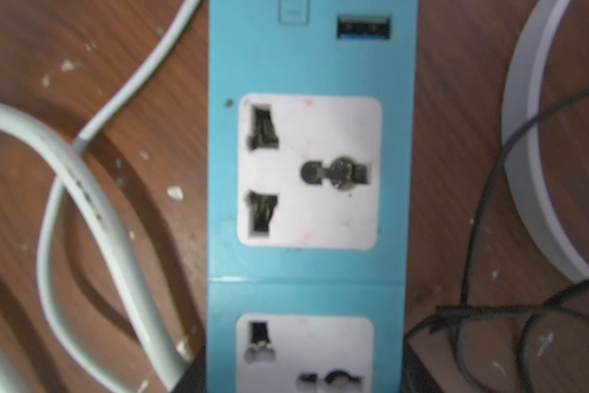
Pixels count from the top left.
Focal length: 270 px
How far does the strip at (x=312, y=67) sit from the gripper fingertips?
~3.3 in
